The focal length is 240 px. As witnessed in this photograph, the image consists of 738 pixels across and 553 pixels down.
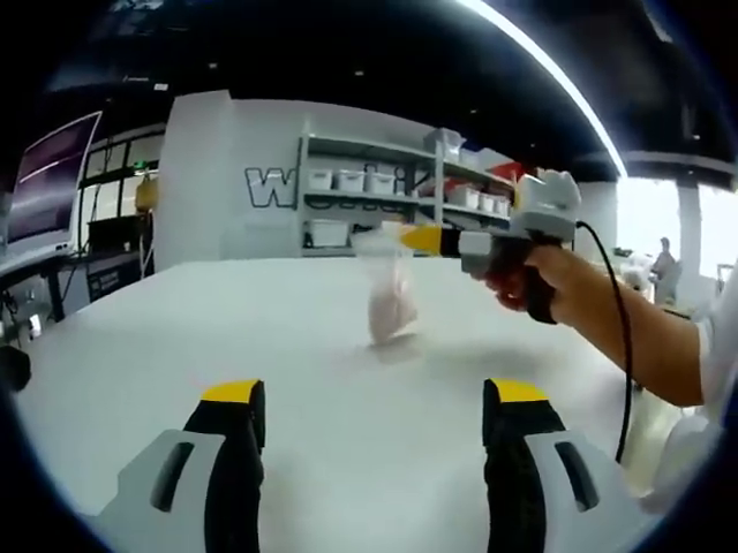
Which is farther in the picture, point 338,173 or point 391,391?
point 338,173

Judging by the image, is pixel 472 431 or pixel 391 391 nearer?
pixel 472 431

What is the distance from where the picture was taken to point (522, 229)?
0.633ft

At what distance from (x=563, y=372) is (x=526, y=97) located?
388.9 centimetres

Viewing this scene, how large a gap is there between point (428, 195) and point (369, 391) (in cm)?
342.7

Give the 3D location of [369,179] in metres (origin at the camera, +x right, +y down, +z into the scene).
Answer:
(-0.039, -1.048, 2.491)

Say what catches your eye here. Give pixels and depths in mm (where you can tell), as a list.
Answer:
- monitor (52, 184)
- clear resealable bag (389, 297)
- white table (232, 334): 266 mm

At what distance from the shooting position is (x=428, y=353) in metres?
0.257

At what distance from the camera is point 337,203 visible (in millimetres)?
2845

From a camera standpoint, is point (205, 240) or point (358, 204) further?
point (358, 204)

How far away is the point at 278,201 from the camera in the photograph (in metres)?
2.545

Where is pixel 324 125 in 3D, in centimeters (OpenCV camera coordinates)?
(-60.6, -189.2, 259.6)

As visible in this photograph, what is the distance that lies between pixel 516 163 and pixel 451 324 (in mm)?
5140

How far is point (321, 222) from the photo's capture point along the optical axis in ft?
7.944

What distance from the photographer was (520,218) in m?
0.197

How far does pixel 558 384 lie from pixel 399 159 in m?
3.159

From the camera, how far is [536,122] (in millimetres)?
2811

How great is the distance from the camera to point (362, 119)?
2.793 m
